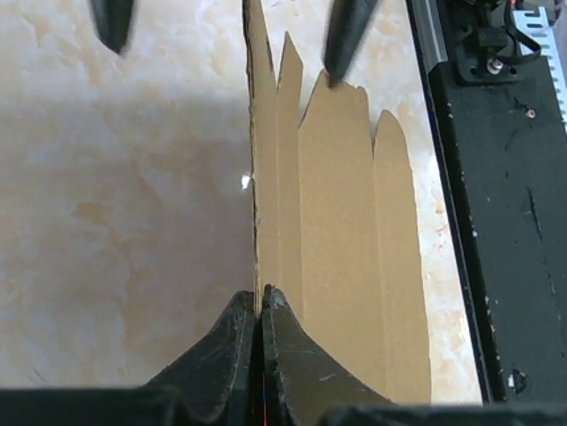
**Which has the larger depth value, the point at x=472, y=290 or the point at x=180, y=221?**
The point at x=472, y=290.

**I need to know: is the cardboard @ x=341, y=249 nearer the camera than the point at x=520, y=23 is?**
Yes.

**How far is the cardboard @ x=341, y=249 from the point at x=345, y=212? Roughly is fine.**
3 cm.

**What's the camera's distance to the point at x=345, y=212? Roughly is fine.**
38 cm.

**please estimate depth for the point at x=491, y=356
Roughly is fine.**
41 cm.

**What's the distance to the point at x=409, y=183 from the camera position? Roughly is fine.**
42 cm.

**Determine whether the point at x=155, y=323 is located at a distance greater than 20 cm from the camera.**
Yes.

